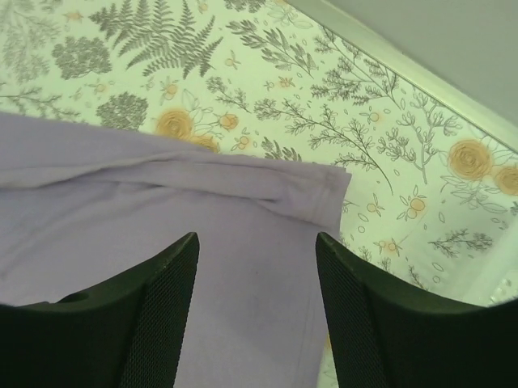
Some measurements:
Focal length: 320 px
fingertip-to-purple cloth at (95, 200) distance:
9.5 in
